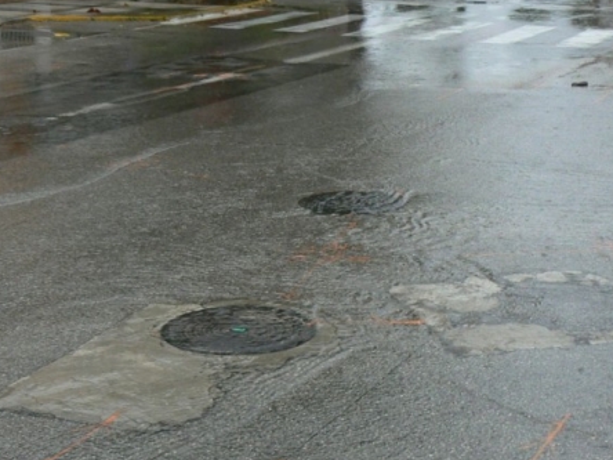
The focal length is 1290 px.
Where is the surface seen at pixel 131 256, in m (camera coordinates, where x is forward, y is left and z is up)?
(7.44, 0.99, -0.15)

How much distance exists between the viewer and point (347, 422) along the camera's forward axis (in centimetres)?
501

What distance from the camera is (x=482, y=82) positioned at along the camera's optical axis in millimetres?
14784

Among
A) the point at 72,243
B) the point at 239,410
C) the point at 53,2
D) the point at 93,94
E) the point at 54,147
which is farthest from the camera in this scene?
the point at 53,2

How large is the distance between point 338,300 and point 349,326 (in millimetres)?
423

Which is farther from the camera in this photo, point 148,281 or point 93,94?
point 93,94

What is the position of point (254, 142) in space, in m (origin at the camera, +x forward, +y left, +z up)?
(11.05, 0.44, 0.75)

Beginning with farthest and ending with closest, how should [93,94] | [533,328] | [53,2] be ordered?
1. [53,2]
2. [93,94]
3. [533,328]

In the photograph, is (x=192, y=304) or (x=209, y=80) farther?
(x=209, y=80)

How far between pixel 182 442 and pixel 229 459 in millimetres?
247

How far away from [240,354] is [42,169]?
186 inches

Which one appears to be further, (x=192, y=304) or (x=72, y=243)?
(x=72, y=243)

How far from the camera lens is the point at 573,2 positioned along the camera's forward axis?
93.4 ft

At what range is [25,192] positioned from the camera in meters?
9.21

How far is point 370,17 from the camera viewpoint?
24.2 meters

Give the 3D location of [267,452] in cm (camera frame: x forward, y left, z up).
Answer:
(475, 14, -81)

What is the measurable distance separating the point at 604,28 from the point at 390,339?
1703cm

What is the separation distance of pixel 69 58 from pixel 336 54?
3.62 m

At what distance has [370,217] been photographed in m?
8.29

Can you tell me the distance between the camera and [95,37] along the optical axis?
20495 millimetres

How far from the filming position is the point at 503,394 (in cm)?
527

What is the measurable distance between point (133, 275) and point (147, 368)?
57.3 inches

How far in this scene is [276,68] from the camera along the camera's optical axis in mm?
16296
